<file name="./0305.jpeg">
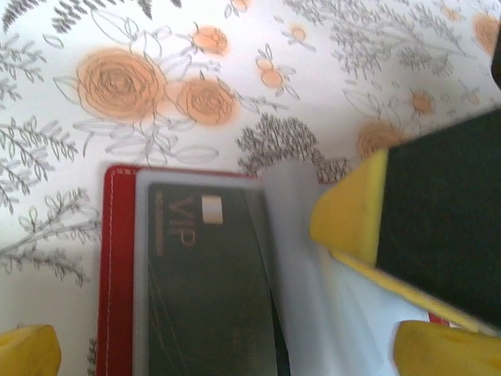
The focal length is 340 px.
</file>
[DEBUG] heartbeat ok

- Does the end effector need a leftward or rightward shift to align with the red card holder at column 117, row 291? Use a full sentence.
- In this image, the red card holder at column 117, row 291 sits on the gripper's left.
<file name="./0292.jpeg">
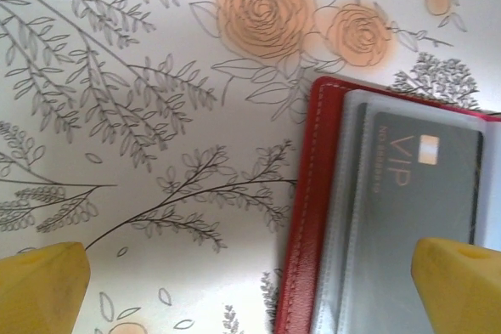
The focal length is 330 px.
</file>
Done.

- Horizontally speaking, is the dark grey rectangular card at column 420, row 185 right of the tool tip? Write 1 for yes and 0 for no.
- 1
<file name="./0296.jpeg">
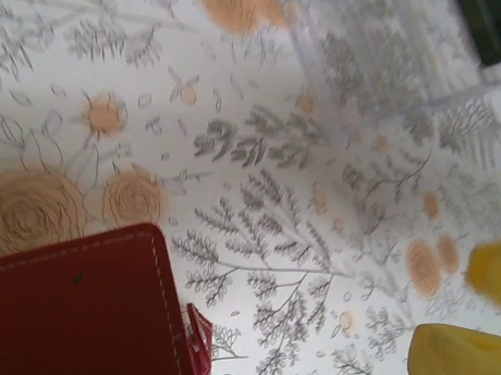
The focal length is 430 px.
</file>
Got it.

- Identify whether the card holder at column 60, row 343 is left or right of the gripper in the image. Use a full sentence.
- To grasp the card holder at column 60, row 343, the jaws have to slide left.
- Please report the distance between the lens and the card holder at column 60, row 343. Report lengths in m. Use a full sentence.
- From where the picture was taken, the card holder at column 60, row 343 is about 0.115 metres away.
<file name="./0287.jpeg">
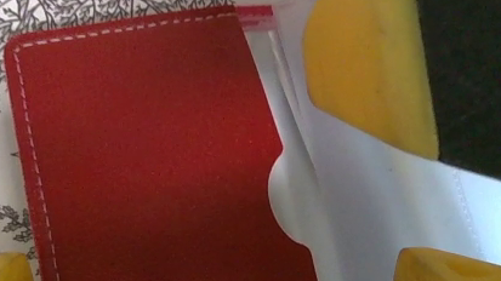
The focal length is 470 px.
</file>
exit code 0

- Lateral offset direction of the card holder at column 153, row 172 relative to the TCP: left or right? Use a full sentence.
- Relative to the end effector, the card holder at column 153, row 172 falls on the left.
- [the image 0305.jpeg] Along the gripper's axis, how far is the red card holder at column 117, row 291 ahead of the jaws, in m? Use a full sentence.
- The remaining forward travel before the fingers are even with the red card holder at column 117, row 291 is 0.032 metres.
